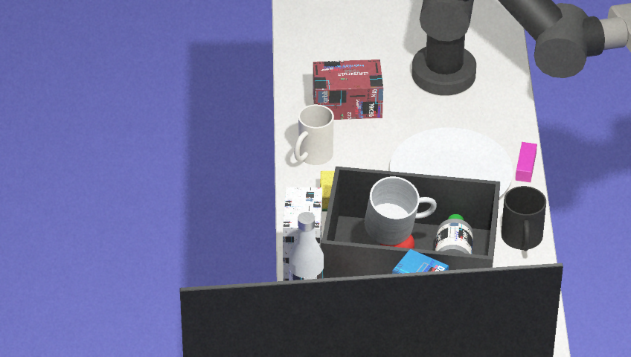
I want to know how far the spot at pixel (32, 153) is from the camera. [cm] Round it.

545

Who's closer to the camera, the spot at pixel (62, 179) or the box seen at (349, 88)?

box seen at (349, 88)

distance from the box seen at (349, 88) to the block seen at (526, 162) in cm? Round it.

37

